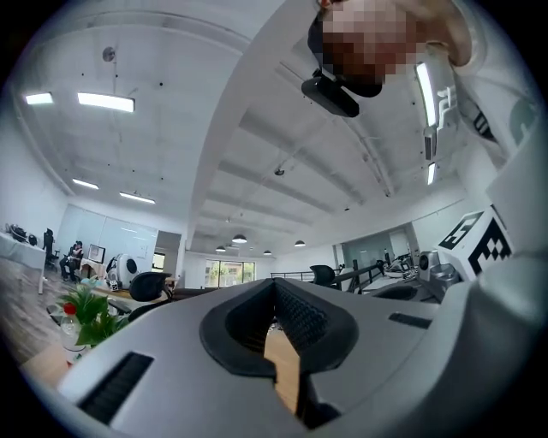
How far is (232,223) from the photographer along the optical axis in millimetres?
6208

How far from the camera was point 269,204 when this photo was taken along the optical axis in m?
5.17

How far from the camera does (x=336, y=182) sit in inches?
148.40

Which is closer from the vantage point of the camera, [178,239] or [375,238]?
[178,239]

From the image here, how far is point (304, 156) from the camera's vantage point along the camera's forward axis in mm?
2967

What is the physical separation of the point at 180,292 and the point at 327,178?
3941 mm

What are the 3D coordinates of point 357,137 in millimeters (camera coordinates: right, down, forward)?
(1642, -1564, 2026)

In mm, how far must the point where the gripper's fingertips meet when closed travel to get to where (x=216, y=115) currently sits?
1130

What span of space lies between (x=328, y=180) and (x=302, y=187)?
929mm

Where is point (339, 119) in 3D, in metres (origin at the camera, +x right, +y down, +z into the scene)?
(1.148, -1.702, 1.782)

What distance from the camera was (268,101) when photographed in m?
1.78

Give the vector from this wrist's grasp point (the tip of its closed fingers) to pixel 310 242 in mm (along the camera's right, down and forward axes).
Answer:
(1955, 1283, 6508)

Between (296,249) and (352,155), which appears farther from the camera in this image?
(296,249)

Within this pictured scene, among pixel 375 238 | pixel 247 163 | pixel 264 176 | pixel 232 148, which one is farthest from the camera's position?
pixel 375 238

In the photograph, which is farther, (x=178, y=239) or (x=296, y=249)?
(x=296, y=249)

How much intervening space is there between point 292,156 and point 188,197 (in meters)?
3.94

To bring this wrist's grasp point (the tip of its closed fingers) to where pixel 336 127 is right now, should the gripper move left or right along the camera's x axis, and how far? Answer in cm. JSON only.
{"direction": "right", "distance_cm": 115.2}

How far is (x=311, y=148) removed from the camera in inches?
108.05

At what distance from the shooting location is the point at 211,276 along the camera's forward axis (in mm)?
5828

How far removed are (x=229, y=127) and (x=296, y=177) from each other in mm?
3141

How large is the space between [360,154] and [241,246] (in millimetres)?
6520

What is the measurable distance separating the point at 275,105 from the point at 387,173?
3749 mm

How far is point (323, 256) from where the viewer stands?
6.06 metres

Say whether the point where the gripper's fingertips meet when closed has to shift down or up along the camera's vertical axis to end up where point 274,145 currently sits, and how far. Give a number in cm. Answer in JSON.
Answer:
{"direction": "up", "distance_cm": 154.6}

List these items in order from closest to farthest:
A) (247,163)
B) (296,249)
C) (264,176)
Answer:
(247,163), (264,176), (296,249)

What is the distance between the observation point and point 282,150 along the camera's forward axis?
112.15 inches

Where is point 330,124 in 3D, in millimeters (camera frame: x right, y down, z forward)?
(1036, -1695, 1951)
